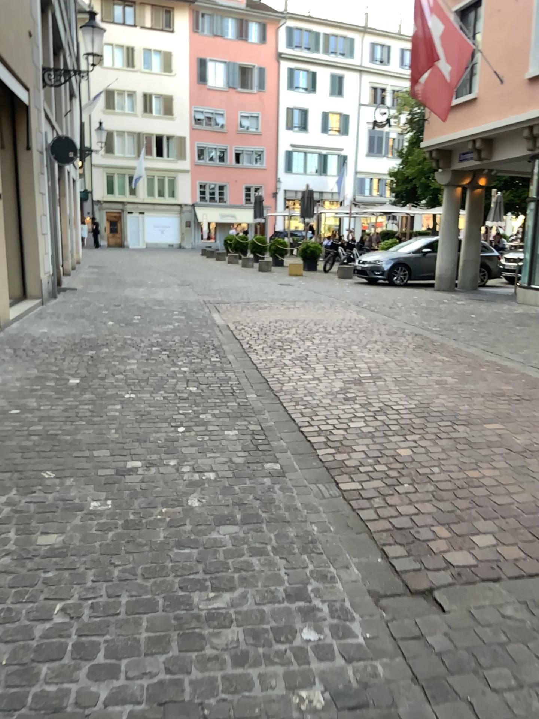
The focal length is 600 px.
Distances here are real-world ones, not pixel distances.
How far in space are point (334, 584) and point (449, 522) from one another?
77 centimetres

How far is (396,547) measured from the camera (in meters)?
2.56

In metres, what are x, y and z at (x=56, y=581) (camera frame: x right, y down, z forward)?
(-0.78, 0.84, 2.20)

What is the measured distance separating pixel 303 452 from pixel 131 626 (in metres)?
1.87

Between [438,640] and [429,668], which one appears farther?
[438,640]

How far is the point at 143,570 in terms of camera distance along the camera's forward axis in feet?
7.57

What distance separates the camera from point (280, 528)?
2709mm

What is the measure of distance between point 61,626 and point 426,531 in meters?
1.58

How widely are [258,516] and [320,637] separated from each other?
89 cm

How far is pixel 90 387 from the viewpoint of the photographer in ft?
15.7

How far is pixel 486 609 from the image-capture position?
2.13 metres

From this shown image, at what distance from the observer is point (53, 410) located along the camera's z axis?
425cm

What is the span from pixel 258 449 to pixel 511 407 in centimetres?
209

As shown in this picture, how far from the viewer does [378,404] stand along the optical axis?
183 inches

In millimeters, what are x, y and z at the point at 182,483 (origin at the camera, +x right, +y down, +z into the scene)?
(-453, 693, 3160)

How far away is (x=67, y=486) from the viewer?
3.05 meters

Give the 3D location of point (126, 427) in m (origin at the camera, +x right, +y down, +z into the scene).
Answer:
(-0.94, 0.50, 3.98)

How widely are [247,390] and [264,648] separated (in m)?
3.15

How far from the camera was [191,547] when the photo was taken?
249 cm
